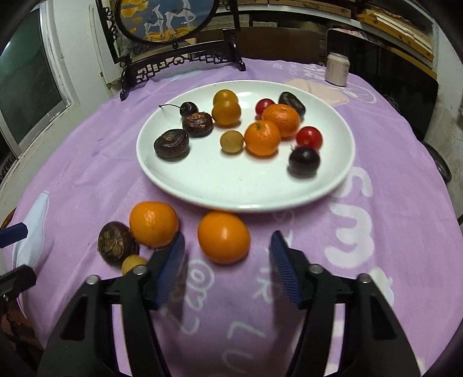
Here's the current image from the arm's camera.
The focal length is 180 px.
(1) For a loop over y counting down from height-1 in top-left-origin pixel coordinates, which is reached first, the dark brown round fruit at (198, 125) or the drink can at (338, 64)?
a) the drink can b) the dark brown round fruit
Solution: b)
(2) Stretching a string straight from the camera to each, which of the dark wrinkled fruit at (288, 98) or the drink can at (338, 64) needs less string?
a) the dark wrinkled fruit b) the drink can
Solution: a)
